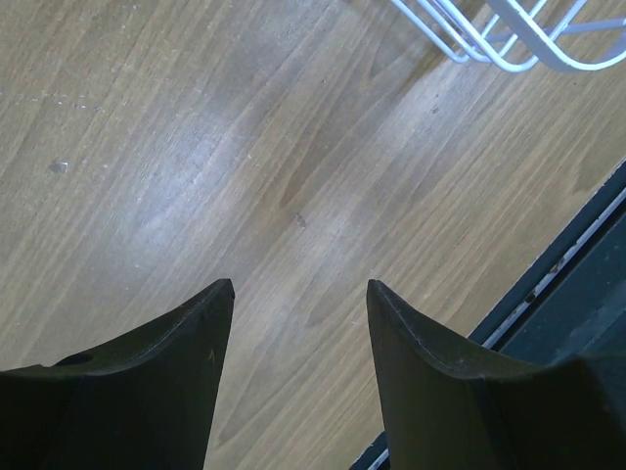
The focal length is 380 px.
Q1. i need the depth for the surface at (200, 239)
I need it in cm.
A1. approximately 25.5 cm

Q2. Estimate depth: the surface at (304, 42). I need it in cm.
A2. approximately 23.0 cm

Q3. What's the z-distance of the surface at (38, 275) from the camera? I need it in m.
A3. approximately 0.248 m

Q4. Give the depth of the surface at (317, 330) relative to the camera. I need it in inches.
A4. approximately 11.2 in

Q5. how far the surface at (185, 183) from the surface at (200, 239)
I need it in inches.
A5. approximately 1.5 in

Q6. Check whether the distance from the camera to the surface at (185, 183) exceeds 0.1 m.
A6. yes

